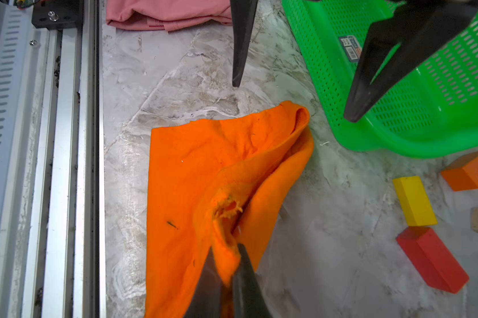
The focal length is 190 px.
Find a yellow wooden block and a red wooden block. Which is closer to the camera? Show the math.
Yellow wooden block: at (418, 211), depth ≈ 24.8 cm
Red wooden block: at (440, 271), depth ≈ 21.3 cm
Compare the depths: 21.3 < 24.8
Closer: red wooden block
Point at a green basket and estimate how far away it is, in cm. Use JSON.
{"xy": [440, 114], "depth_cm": 31.2}
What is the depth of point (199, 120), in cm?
27.1
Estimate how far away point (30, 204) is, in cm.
22.6
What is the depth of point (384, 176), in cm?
27.6
